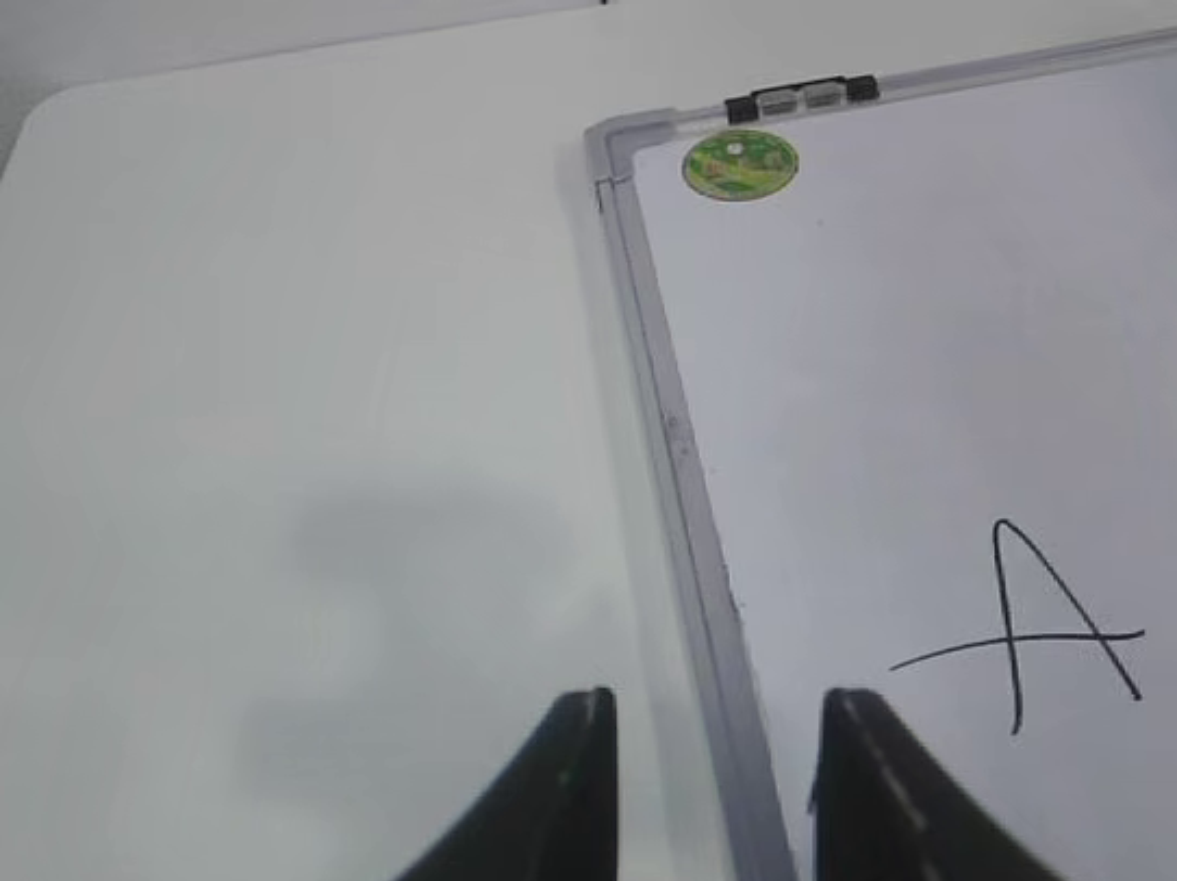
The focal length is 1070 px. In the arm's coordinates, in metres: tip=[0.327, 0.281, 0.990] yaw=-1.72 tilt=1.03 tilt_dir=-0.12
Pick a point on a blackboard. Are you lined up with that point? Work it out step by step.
Blackboard: at (680, 467)
Going straight down, the gripper lands: below the image
Offset right in the image ≈ -0.016 m
Offset up in the image ≈ 0.194 m
Image right, in the arm's axes = (cos(yaw), sin(yaw)) = (cos(-1.72), sin(-1.72)) = (-0.149, -0.989)
Image up, in the arm's axes = (-sin(yaw), cos(yaw)) = (0.989, -0.149)
Move = offset right · image right + offset up · image up = -0.016 · (-0.149, -0.989) + 0.194 · (0.989, -0.149) = (0.194, -0.013) m
Target = tip + move = (0.327, 0.281) + (0.194, -0.013) = (0.521, 0.268) m
Length of the move = √(0.194² + (-0.013)²) = 0.194 m
Lined up (within 0.02 m)? 0.194 ≥ 0.02, so no
